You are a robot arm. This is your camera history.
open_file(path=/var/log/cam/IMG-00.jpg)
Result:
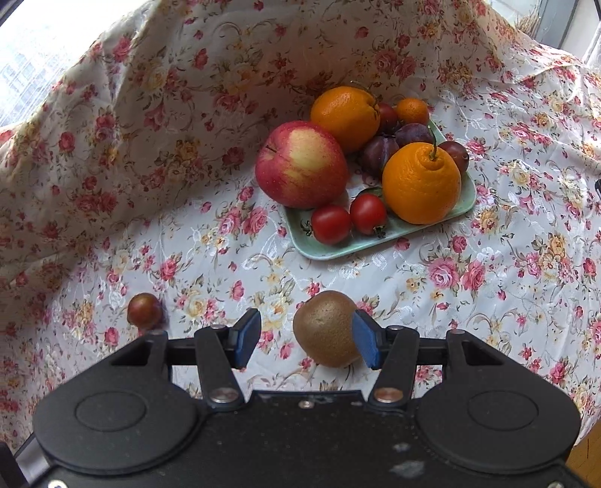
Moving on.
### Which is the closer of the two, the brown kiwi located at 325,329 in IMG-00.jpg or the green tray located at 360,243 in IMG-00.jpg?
the brown kiwi

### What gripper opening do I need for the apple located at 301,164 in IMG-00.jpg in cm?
7.5cm

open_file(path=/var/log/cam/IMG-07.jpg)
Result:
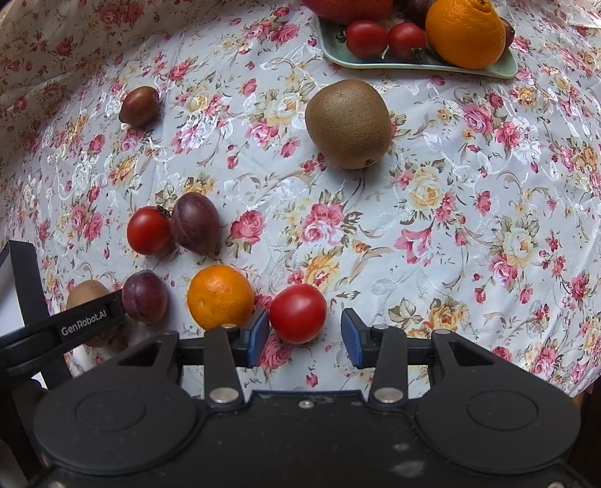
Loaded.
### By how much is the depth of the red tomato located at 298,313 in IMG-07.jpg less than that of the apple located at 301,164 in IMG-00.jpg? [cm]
6.1cm

